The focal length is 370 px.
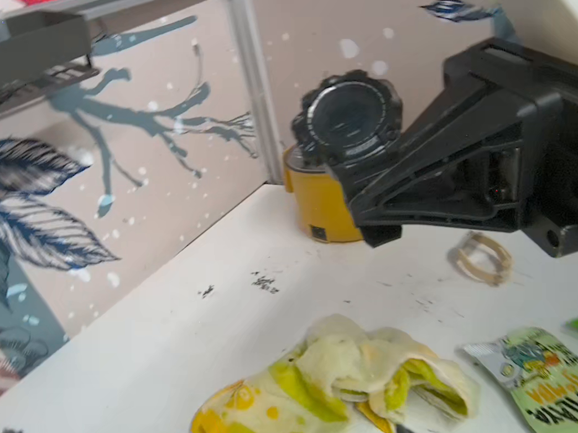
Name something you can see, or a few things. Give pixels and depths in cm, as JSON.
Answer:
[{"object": "black watch", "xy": [348, 118], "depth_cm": 21.2}, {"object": "cloth", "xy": [306, 406], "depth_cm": 37.0}]

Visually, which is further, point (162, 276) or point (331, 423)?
point (162, 276)

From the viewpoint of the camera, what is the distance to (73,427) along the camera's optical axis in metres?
0.387

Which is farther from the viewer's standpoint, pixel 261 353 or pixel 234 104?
pixel 234 104

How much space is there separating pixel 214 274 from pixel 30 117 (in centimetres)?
36.4

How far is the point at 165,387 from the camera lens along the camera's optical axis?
16.62 inches

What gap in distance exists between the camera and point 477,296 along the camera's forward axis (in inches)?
18.93

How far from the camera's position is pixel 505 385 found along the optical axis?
37.0 centimetres

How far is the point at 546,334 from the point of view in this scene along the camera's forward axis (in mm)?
407

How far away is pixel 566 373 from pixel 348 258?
26.3 cm

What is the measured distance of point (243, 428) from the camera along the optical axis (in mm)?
348

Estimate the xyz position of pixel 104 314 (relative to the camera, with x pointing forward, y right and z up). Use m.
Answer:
(0.562, -0.307, -0.153)

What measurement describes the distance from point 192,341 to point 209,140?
43.3cm

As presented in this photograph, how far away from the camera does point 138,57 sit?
2.053ft

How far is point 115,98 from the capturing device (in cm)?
59.9

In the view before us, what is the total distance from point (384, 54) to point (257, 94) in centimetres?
28.5

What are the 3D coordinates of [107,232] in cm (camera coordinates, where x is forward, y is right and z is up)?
(60.4, -32.2, -2.6)

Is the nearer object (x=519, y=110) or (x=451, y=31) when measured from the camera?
(x=519, y=110)
